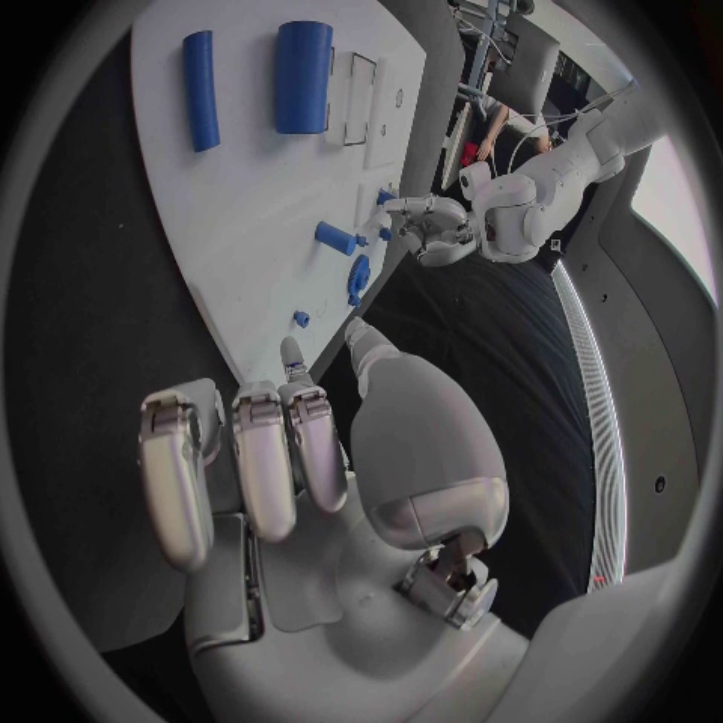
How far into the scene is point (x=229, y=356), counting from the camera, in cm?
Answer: 14.1 cm
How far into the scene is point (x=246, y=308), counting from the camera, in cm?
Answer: 13.8 cm
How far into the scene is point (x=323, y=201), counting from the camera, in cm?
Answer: 17.0 cm
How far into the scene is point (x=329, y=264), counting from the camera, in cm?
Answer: 22.6 cm
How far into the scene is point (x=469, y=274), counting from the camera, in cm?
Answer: 119.4 cm
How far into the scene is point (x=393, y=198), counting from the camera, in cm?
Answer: 26.4 cm
